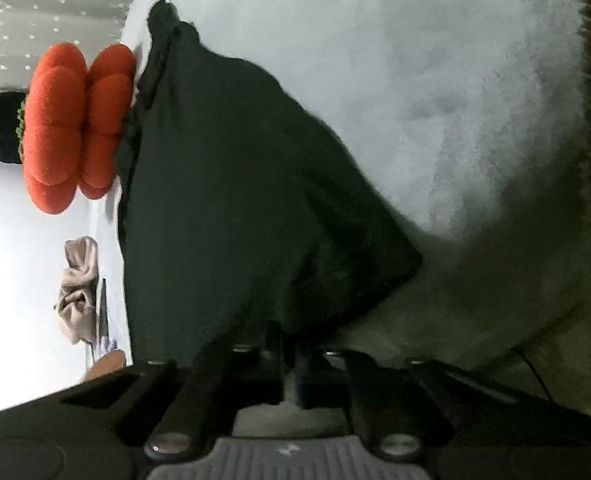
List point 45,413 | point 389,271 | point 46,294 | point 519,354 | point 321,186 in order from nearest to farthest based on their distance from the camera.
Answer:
point 45,413, point 519,354, point 389,271, point 321,186, point 46,294

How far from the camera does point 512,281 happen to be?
0.272ft

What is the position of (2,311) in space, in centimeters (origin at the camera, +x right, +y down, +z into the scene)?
(-152.8, 37.7, 158.7)

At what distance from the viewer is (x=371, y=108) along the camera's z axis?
0.408 feet

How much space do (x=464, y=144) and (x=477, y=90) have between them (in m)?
0.015

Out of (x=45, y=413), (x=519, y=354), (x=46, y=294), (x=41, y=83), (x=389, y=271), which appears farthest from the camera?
(x=46, y=294)

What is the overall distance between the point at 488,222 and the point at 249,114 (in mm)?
150

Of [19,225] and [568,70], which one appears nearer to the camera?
[568,70]

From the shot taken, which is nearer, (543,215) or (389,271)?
(543,215)

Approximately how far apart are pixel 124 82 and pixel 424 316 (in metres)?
0.711

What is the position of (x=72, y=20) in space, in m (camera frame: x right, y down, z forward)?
(-1.388, -1.381, 1.856)

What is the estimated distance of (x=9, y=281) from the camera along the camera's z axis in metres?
1.715

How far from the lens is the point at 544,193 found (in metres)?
0.074

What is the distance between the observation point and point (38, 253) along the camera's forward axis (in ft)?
6.321

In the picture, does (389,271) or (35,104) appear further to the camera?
(35,104)

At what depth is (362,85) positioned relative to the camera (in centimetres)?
12.8

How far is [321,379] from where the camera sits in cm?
9.2

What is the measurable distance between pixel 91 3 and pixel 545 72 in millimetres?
2597

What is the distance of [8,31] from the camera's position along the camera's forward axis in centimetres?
170.8

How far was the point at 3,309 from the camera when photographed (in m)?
1.600

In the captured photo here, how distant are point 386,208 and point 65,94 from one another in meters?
0.657

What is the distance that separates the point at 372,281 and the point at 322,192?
41 millimetres

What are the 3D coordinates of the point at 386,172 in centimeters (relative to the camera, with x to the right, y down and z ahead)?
(2.8, -2.1, 11.8)
